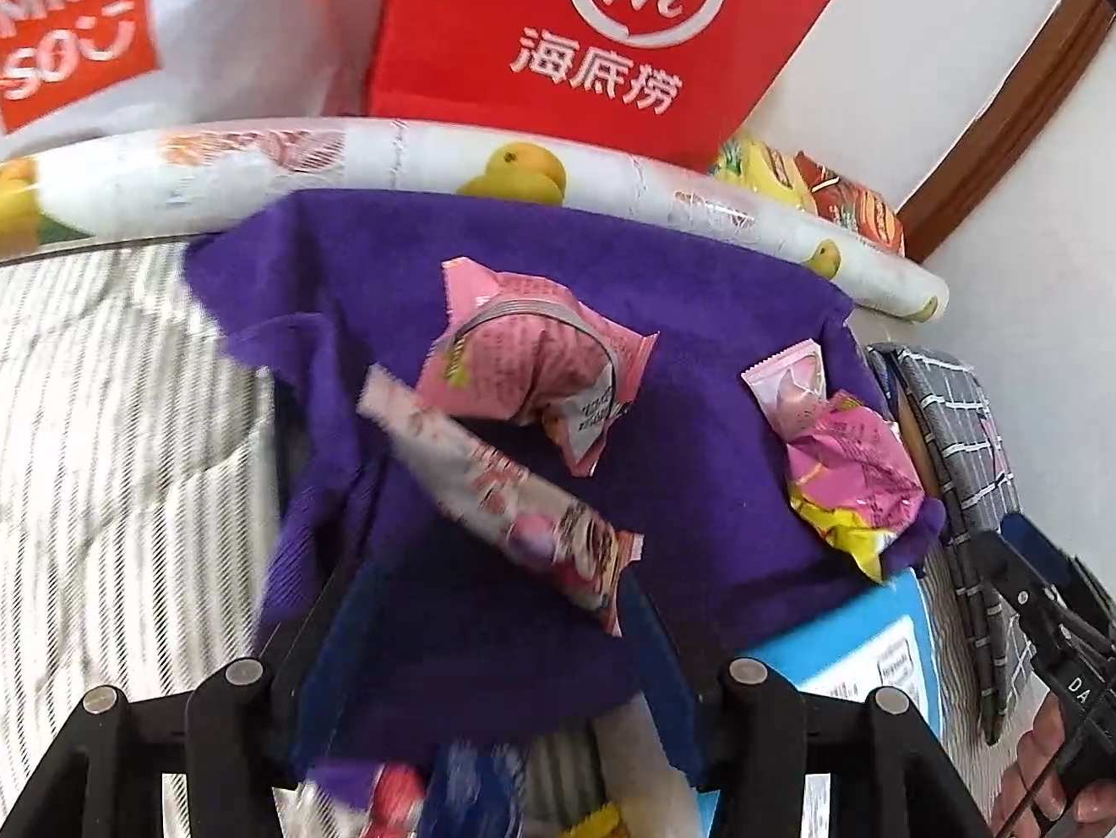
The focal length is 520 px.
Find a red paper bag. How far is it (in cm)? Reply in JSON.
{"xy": [623, 1], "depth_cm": 18.2}
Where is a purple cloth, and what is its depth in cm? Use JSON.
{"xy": [328, 283], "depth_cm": 20.1}
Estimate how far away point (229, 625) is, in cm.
14.6
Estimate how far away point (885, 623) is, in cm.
15.3
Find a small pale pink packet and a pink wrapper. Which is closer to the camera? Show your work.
Small pale pink packet: at (520, 352), depth ≈ 17.1 cm
Pink wrapper: at (511, 508), depth ≈ 15.0 cm
Comparison: 15.0 < 17.1
Answer: pink wrapper
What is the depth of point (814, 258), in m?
0.304
